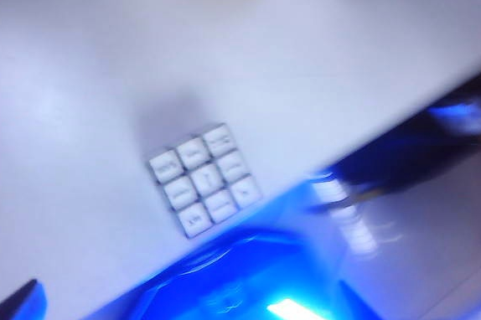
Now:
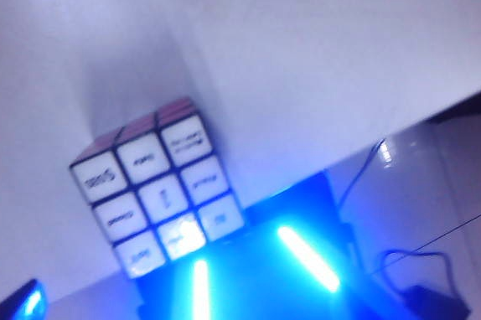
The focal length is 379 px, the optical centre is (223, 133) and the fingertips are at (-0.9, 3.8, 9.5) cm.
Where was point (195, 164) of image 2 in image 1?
[226, 155]
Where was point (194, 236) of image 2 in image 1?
[229, 206]
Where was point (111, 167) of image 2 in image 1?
[173, 159]
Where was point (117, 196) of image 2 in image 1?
[178, 178]
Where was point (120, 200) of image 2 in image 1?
[179, 181]
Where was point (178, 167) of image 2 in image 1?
[215, 157]
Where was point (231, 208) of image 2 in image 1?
[252, 185]
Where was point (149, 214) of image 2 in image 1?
[199, 190]
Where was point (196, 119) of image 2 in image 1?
[224, 127]
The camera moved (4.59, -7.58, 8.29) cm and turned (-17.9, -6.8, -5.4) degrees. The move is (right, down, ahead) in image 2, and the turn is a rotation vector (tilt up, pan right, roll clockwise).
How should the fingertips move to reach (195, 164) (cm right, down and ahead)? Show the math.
Same point in image 1: (226, 155)
Lens distortion: small
Corrected for the turn = (226, 155) rotated by (17.9, 6.8, 5.4) degrees = (276, 37)
Disparity in y = 37 - 164 = -127 px
Pixels from centre = 37 - 133 = -96 px
Depth = (focal length × move down - pixels from centre × move ahead) / disparity = (379 × (-7.58) - (-96) × 8.29) / (-127) = (-2872.82 - (-795.84)) / (-127) = -2076.98 / (-127) = 16.4 cm
Right of the camera = (x - centre x) × depth / focal length = (195 - 223) × 16.4 / 379 = -1.2 cm
Down from the camera = (y - centre y) × depth / focal length = (164 - 133) × 16.4 / 379 = 1.3 cm
From the fingertips = (right, down, depth) - fingertips = (-1.2, 1.3, 16.4) - (-0.9, 3.8, 9.5) = (-0.3, -2.5, 6.9) cm
Between the fingers? no
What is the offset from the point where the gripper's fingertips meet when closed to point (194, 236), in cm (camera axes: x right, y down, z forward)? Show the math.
Same point in image 1: (229, 206)
Lens distortion: small
Corrected for the turn = (229, 206) rotated by (17.9, 6.8, 5.4) degrees = (273, 89)
Disparity in y = 89 - 236 = -147 px
Pixels from centre = 89 - 133 = -44 px
Depth = (focal length × move down - pixels from centre × move ahead) / disparity = (379 × (-7.58) - (-44) × 8.29) / (-147) = (-2872.82 - (-364.76)) / (-147) = -2508.06 / (-147) = 17.1 cm
Right of the camera = (x - centre x) × depth / focal length = (194 - 223) × 17.1 / 379 = -1.3 cm
Down from the camera = (y - centre y) × depth / focal length = (236 - 133) × 17.1 / 379 = 4.6 cm
From the fingertips = (right, down, depth) - fingertips = (-1.3, 4.6, 17.1) - (-0.9, 3.8, 9.5) = (-0.4, 0.8, 7.6) cm
Between the fingers? no
